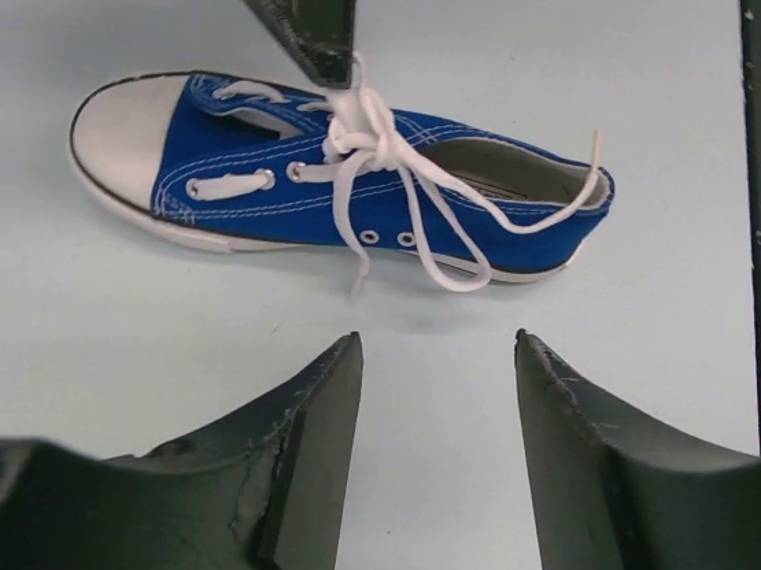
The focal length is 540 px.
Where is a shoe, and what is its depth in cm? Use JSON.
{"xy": [221, 162], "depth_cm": 23.3}
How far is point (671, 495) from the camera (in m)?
0.049
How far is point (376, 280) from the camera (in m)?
0.281
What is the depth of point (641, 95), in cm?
30.5
